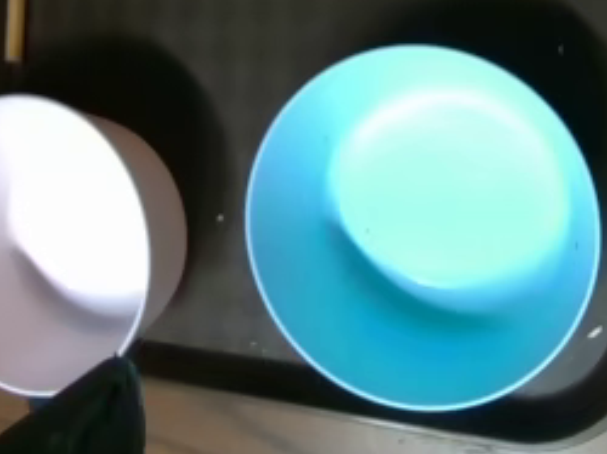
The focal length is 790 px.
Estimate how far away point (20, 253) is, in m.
0.364
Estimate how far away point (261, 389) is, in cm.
32.9
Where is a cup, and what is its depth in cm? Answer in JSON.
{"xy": [47, 214], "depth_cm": 36.1}
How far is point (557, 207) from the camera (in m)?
0.280
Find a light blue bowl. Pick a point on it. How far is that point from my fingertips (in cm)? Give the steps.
Where the fingertips would meet: pixel (369, 429), depth ~ 9.5 cm
Light blue bowl: pixel (423, 207), depth ~ 29.9 cm
Forward = object depth - fingertip depth = 29.9 - 9.5 = 20.4 cm
Right of the fingertips ~ 2.0 cm
Down from the fingertips ~ -0.9 cm
Total distance = sqrt(forward**2 + right**2 + down**2) = sqrt(20.4**2 + 2.0**2 + (-0.9)**2) = 20.5 cm
